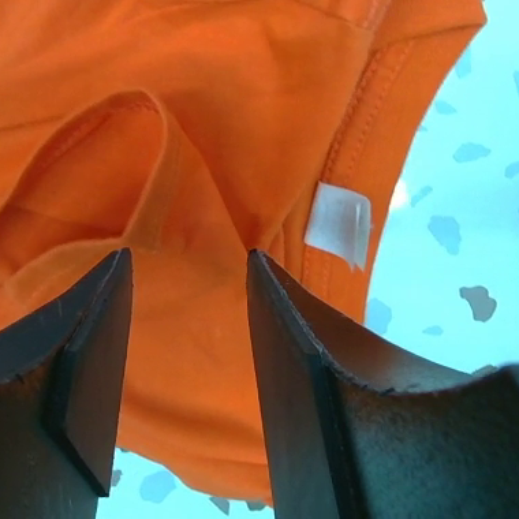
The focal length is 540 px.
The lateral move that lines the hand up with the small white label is fifty-seven millimetres to the right.
